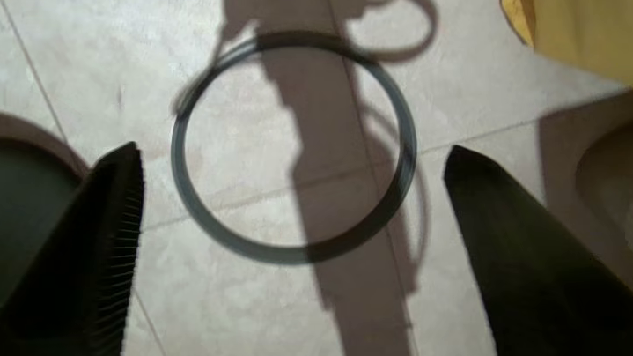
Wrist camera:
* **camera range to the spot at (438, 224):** 661 millimetres
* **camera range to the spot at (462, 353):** 737 millimetres
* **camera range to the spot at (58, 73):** 552 millimetres
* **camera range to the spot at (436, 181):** 641 millimetres
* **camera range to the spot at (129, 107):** 573 millimetres
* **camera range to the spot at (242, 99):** 582 millimetres
